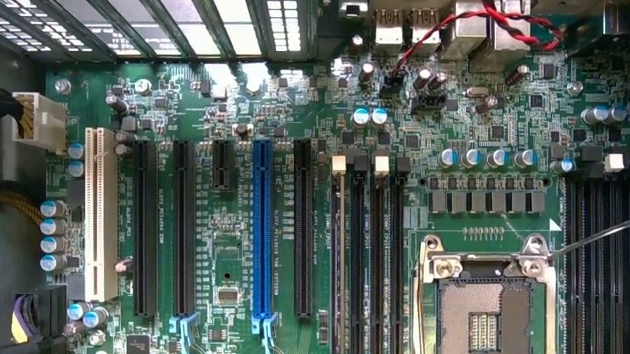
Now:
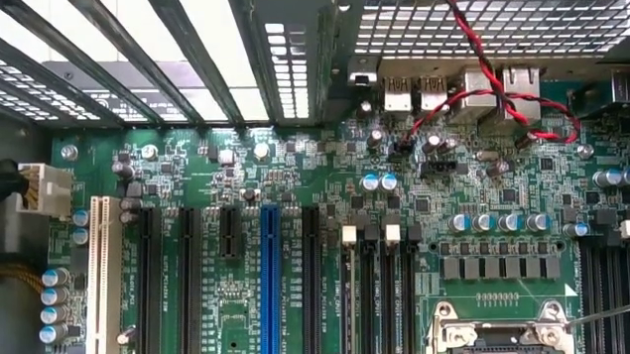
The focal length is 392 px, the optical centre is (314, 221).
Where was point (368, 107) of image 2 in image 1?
[360, 41]
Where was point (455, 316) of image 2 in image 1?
[442, 249]
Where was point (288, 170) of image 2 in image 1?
[280, 105]
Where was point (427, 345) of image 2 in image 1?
[414, 276]
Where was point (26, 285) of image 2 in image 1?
[25, 216]
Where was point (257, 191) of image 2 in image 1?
[250, 126]
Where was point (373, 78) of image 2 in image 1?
[364, 8]
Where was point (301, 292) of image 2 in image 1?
[292, 224]
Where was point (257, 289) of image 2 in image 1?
[250, 221]
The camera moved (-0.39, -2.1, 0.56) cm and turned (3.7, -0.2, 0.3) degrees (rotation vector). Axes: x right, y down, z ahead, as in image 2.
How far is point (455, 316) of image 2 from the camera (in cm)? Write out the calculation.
Match in image 1: (442, 249)
Lens distortion: small
With the camera's turn undone = (442, 249) rotated by (-3.7, 0.2, -0.3) degrees = (445, 274)
Disparity in y = 274 - 316 = -42 px
Pixels from centre = 274 - 221 = 53 px
Depth = (focal length * move down - pixels from centre * move ahead) / disparity = (392 * (-2.1) - 53 * 0.56) / (-42) = (-823.2 - 29.68) / (-42) = -852.88 / (-42) = 20.3 cm
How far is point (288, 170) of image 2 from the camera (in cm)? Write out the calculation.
Match in image 1: (280, 105)
Lens distortion: small
With the camera's turn undone = (280, 105) rotated by (-3.7, 0.2, -0.3) degrees = (281, 132)
Disparity in y = 132 - 170 = -38 px
Pixels from centre = 132 - 221 = -89 px
Depth = (focal length * move down - pixels from centre * move ahead) / disparity = (392 * (-2.1) - (-89) * 0.56) / (-38) = (-823.2 - (-49.84)) / (-38) = -773.36 / (-38) = 20.4 cm
